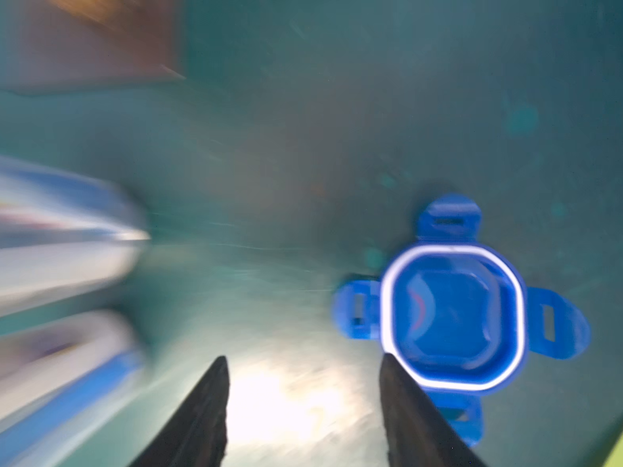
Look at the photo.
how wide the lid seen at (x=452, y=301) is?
approx. 3.3 inches

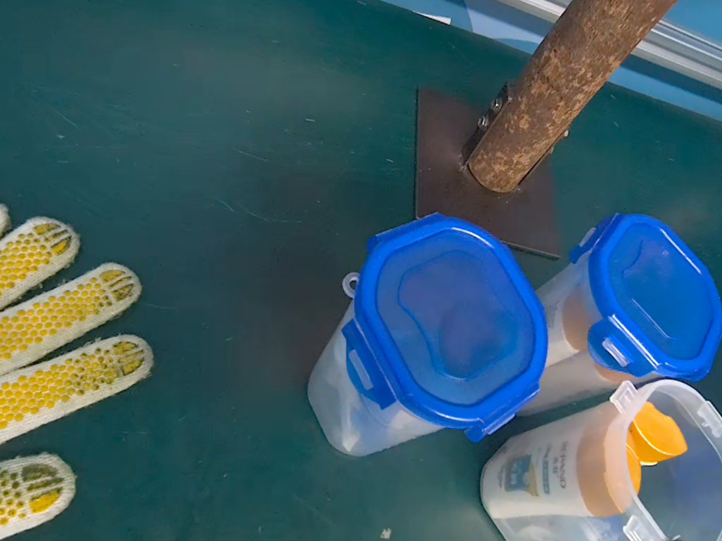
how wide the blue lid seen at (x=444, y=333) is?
approx. 3.3 inches

